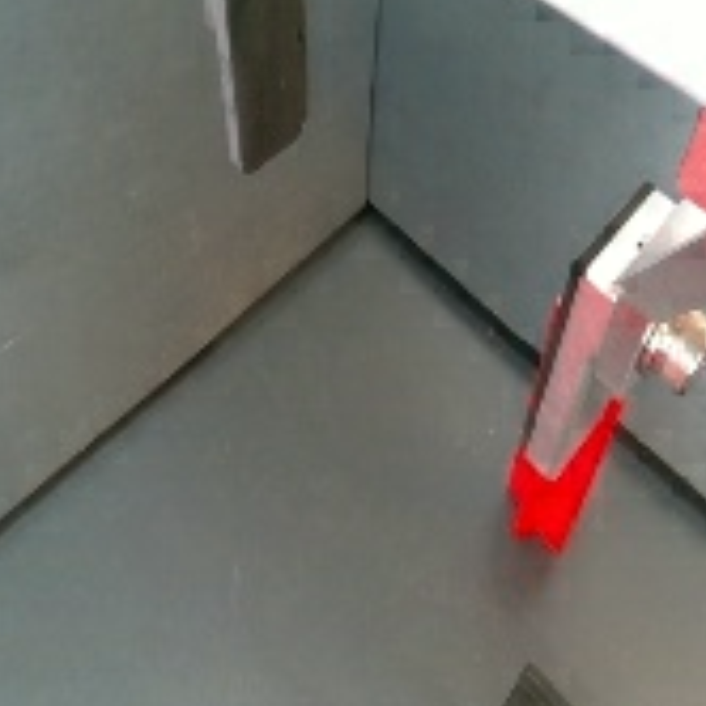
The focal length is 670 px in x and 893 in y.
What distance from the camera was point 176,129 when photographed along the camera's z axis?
1.151ft

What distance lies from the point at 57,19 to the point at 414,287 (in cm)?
21.1

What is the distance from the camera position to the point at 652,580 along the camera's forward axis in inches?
11.90

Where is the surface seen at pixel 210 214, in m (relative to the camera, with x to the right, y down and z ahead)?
(-0.076, -0.055, 0.361)

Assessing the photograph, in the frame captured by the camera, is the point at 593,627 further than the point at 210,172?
No

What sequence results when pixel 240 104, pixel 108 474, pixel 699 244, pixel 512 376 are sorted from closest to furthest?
pixel 699 244 → pixel 240 104 → pixel 108 474 → pixel 512 376

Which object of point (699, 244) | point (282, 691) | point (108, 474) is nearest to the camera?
point (699, 244)

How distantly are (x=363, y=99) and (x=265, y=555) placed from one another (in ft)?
0.72

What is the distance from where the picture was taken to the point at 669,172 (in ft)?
1.07

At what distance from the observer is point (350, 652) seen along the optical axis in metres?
0.28

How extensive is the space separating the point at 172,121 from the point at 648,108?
240 millimetres

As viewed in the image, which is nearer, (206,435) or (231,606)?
(231,606)

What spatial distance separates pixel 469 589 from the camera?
0.30 metres

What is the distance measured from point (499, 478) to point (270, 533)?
114 millimetres

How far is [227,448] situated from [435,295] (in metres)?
0.14

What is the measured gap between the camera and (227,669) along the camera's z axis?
0.28 m

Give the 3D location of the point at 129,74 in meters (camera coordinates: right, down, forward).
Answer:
(-0.112, -0.105, 0.338)

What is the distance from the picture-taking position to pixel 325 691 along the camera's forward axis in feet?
0.91

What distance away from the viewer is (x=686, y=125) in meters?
0.33

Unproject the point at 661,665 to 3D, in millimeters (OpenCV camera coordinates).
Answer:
(134, 102, 282)

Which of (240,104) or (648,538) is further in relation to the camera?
(648,538)

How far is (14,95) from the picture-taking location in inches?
12.26

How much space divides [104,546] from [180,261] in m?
0.12
